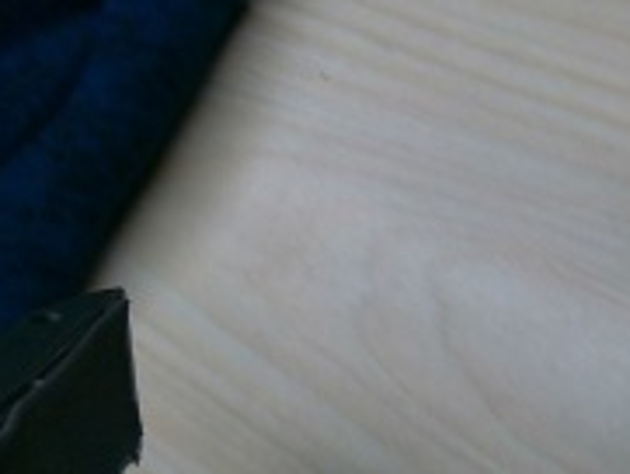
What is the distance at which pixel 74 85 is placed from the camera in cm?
14.6

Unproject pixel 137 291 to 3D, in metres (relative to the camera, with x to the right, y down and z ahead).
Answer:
(-0.033, 0.010, 0.147)

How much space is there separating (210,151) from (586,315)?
0.08 metres

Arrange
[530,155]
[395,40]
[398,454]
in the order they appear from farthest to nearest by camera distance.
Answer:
[395,40] → [530,155] → [398,454]

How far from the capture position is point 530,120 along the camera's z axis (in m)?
0.15

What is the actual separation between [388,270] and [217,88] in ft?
0.19

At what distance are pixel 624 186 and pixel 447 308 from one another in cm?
4.0

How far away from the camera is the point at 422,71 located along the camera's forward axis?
0.16m

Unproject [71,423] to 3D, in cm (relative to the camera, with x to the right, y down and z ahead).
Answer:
(-2.5, 1.9, 8.0)

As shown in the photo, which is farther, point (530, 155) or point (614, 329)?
point (530, 155)

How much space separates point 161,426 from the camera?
13.2 cm

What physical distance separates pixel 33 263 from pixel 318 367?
0.171 feet

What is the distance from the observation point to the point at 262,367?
5.26 inches

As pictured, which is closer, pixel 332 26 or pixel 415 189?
pixel 415 189

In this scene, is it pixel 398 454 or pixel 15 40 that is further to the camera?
pixel 15 40

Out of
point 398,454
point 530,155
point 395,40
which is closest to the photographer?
point 398,454

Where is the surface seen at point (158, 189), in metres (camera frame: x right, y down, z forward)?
(-0.031, -0.009, 0.158)

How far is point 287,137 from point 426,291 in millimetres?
45

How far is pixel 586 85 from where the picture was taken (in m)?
0.15

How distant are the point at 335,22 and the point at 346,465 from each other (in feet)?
0.32

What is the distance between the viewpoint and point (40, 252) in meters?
0.14

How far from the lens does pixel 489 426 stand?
11.9cm

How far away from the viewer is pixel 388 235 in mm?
141
